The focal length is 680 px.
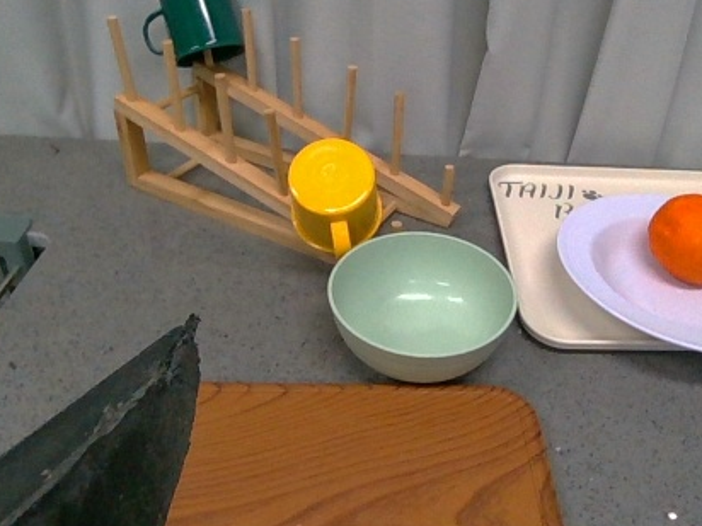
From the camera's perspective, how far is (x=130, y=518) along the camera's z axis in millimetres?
84

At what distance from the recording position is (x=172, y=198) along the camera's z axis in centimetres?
69.2

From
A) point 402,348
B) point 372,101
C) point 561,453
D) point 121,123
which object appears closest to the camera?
point 561,453

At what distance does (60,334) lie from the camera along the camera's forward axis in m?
0.538

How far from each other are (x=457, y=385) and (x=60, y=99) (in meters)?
0.576

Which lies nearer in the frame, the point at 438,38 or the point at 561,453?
the point at 561,453

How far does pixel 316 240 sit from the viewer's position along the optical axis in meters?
0.562

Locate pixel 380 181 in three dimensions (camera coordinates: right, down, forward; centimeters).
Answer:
(3.0, -7.9, 65.5)

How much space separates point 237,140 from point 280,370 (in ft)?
1.069

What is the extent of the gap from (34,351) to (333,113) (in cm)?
38.5

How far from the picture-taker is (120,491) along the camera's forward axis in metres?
0.081

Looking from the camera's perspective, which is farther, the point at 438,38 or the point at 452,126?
the point at 452,126

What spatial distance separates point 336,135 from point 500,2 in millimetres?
208

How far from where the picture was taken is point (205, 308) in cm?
56.2

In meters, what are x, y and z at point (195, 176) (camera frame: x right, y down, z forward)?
(-0.162, -0.092, 0.728)

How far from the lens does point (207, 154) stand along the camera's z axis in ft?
2.023

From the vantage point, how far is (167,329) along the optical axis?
541 millimetres

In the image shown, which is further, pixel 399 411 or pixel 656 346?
pixel 656 346

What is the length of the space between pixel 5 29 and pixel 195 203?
28.6 centimetres

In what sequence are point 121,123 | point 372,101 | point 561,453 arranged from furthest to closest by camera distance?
point 372,101
point 121,123
point 561,453

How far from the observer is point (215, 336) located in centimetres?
53.5

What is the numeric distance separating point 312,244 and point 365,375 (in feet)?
0.418

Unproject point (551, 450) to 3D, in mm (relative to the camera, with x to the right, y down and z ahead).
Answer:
(132, 123, 442)
